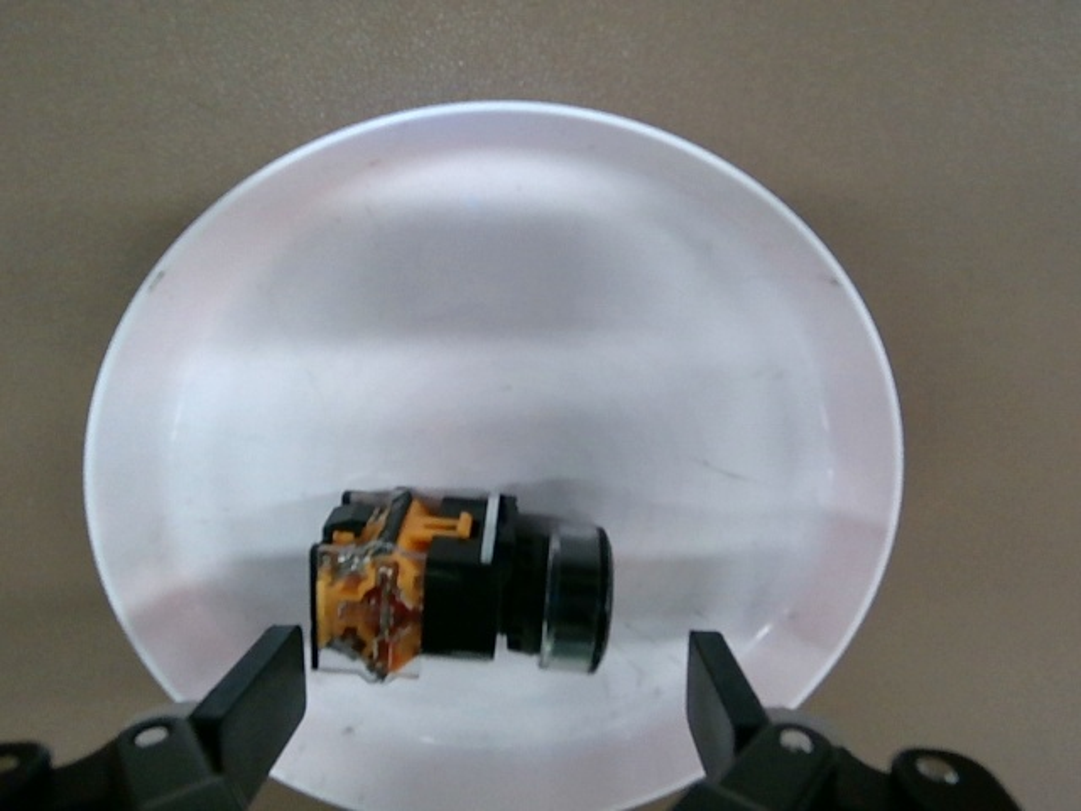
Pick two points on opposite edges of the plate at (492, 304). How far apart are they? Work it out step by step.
Actual span ≈ 18.0 cm
Edges: (85, 457), (902, 457)
Span in the image = 902 − 85 = 817 px
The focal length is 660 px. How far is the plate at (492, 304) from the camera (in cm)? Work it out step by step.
Depth = focal length × actual span ÷ span in the image = 660 × 18.0 ÷ 817 = 14.5 cm
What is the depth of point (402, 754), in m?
0.184
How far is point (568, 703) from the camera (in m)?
0.189
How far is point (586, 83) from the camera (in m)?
0.140
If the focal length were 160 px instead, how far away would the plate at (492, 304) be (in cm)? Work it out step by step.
Depth = focal length × actual span ÷ span in the image = 160 × 18.0 ÷ 817 = 3.5 cm
